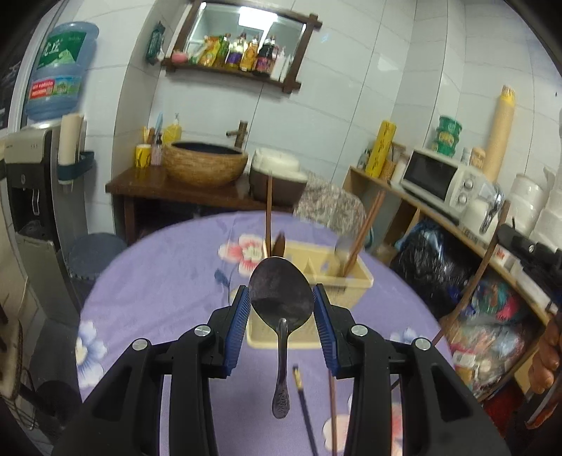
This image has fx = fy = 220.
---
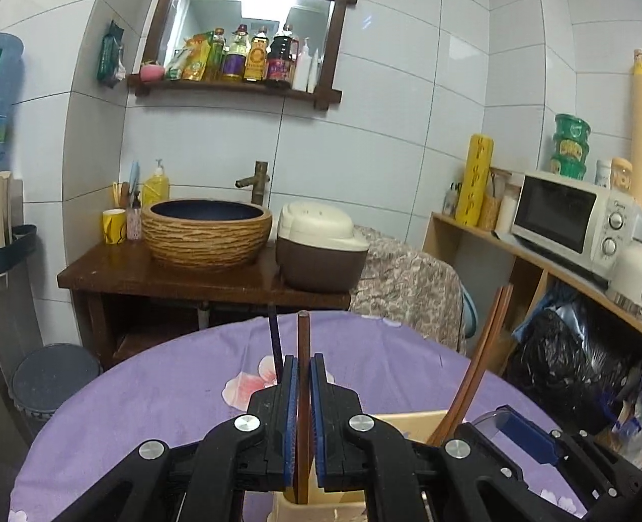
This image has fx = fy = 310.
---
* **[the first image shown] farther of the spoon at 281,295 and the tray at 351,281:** The tray
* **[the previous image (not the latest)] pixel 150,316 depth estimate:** 27.3 cm
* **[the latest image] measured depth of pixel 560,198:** 72.9 cm
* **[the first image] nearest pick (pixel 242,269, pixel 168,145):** Pixel 242,269
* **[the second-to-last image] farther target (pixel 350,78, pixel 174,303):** Pixel 350,78
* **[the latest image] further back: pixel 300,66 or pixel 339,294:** Pixel 300,66
